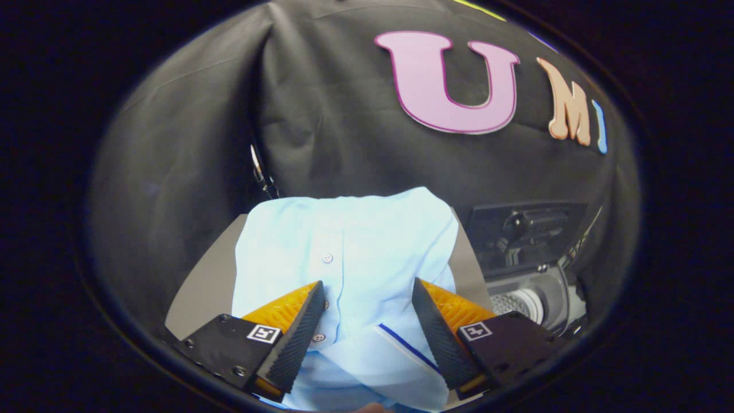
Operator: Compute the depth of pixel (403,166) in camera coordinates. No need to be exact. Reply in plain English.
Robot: The depth is 0.42 metres.
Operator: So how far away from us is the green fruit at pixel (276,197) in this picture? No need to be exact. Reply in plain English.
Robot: I can't tell, because I don't see any green fruit.
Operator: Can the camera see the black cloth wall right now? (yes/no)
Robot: Yes.
